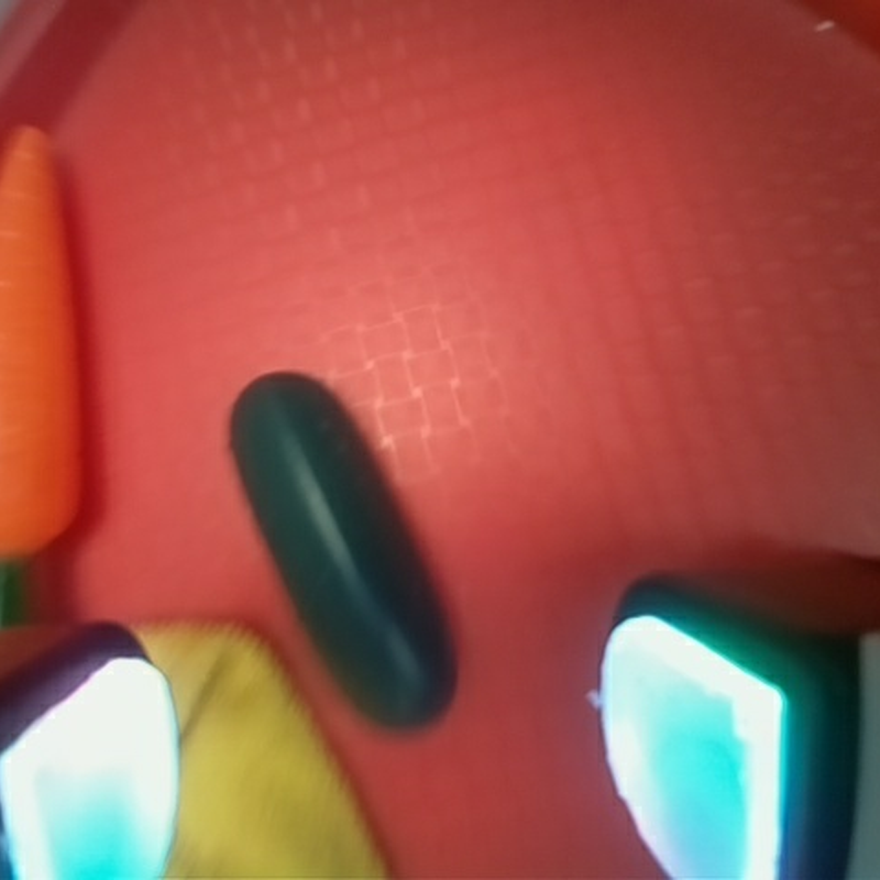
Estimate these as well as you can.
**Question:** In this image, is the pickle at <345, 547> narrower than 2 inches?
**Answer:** yes

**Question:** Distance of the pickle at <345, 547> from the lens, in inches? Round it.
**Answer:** 4 inches

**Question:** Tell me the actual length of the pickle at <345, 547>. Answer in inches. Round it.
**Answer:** 3 inches

